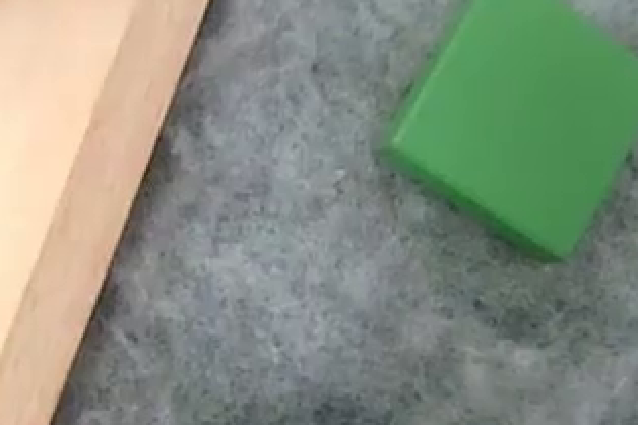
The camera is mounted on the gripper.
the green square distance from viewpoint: 14.9 cm
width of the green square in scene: 3.6 cm
